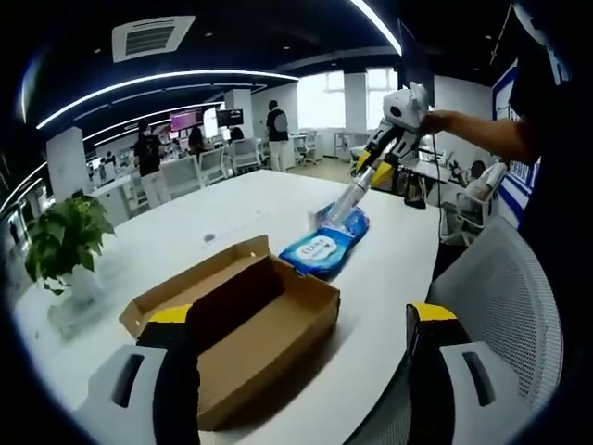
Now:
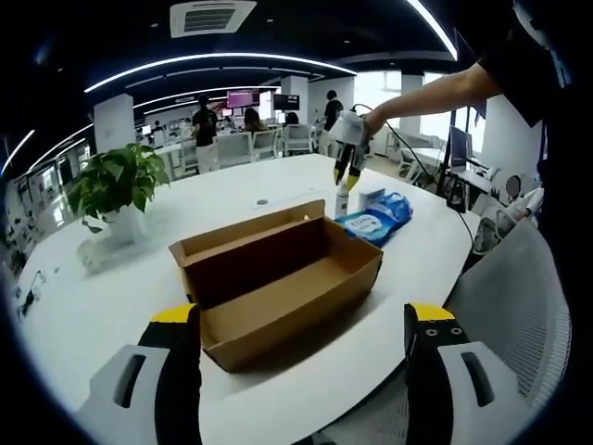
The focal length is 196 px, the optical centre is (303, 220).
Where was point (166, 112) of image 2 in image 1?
[115, 141]
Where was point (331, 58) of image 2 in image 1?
[272, 67]
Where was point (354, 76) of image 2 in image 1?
[296, 82]
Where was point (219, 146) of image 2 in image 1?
[165, 173]
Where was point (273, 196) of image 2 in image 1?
[221, 227]
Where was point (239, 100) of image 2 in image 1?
[183, 122]
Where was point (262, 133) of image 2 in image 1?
[208, 154]
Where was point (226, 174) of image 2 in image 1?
[173, 207]
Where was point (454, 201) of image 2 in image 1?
[412, 198]
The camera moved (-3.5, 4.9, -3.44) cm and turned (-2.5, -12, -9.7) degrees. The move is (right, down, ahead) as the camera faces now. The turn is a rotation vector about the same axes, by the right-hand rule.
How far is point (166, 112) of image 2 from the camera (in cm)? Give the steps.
Match in image 1: (115, 141)
Lens distortion: too large to triangulate
Estimated depth: about 444.0 cm
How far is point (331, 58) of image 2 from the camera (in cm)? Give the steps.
Match in image 1: (272, 67)
Lens distortion: too large to triangulate
Estimated depth: about 407.9 cm
